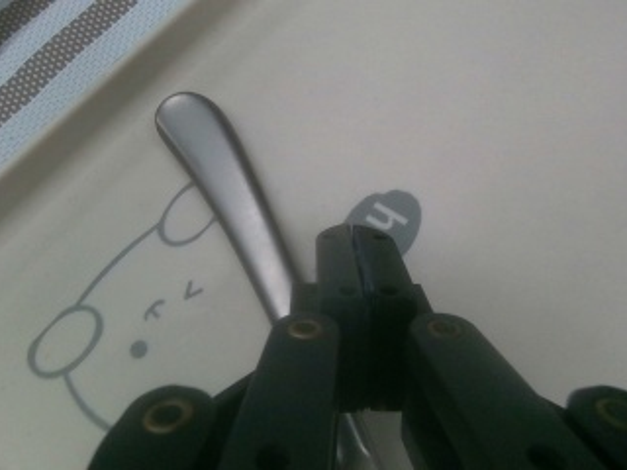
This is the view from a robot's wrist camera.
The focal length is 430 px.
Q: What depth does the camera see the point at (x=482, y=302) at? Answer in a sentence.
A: That's 112 mm.
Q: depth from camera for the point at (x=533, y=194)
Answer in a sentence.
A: I'd estimate 119 mm.
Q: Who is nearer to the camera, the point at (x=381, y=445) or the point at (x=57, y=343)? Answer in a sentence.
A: The point at (x=381, y=445) is closest.
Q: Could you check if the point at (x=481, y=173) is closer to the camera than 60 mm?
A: no
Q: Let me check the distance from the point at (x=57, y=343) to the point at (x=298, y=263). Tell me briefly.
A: About 66 mm apart.
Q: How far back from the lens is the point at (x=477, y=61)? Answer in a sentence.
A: That's 130 mm.
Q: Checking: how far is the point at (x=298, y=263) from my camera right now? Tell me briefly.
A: Roughly 110 mm.
